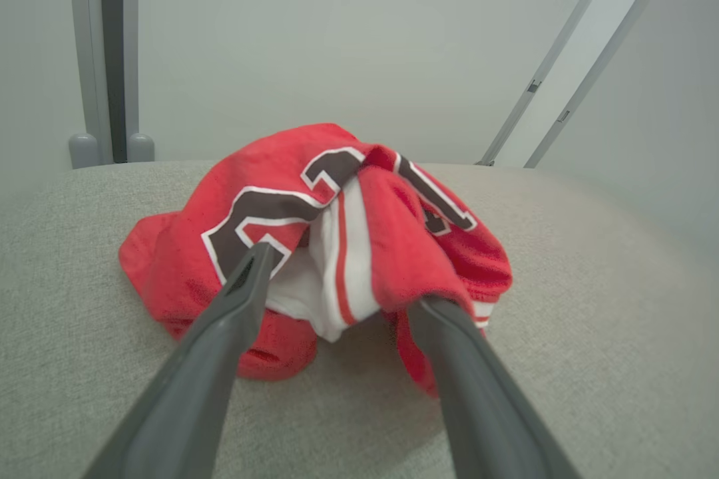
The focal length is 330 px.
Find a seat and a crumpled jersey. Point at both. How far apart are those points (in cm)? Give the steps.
Seat: pixel (581, 346), depth ≈ 23.3 cm
Crumpled jersey: pixel (261, 206), depth ≈ 13.3 cm
Offset across the image ≈ 23.0 cm
Depth offset = 23.3 − 13.3 = 10.0 cm
Straight-line distance = √(offset across the image² + depth offset²) = √(23.0² + 10.0²) = 25.1 cm
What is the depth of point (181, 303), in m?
0.129
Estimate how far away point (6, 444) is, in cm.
11.9
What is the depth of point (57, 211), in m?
0.219
